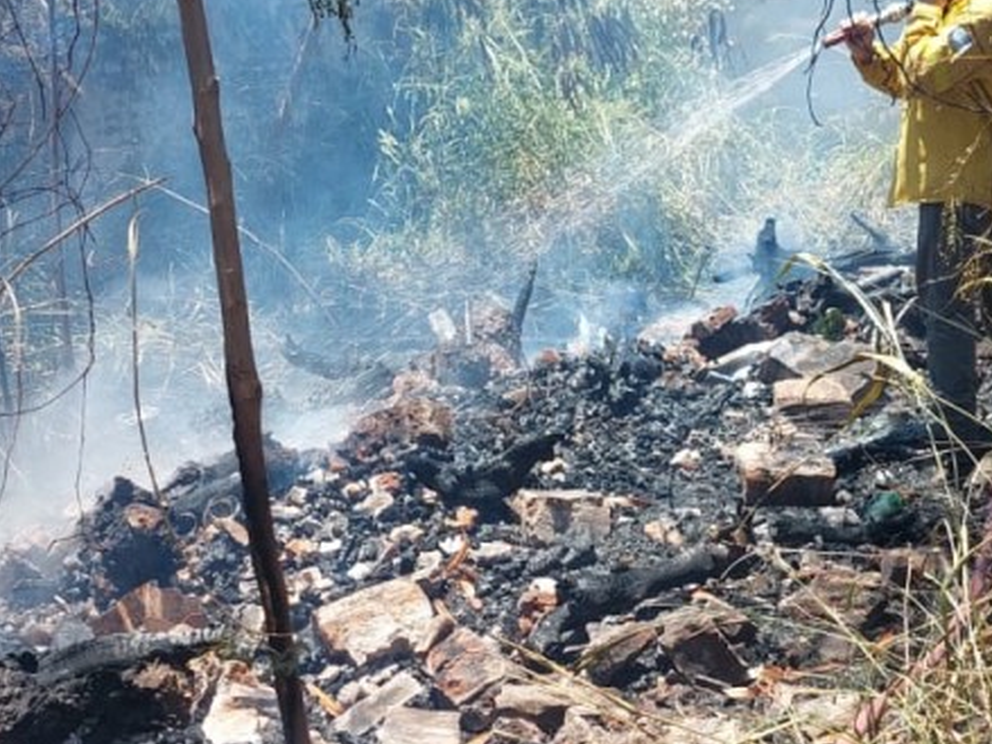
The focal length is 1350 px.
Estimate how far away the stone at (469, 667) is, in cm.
442.2
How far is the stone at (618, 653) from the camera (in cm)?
432.0
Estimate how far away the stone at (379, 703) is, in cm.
437.5
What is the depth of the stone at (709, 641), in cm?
426.6
